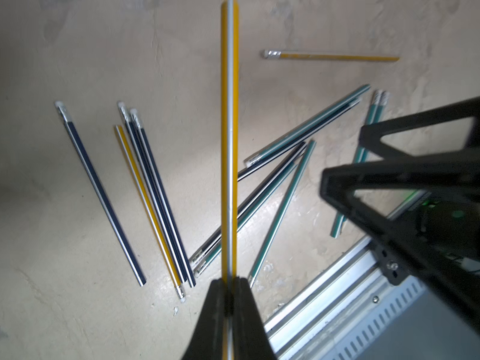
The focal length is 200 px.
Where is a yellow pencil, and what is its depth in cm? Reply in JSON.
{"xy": [129, 156], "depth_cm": 19.8}
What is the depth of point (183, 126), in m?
0.21
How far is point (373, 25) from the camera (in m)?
0.25
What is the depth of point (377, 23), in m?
0.25
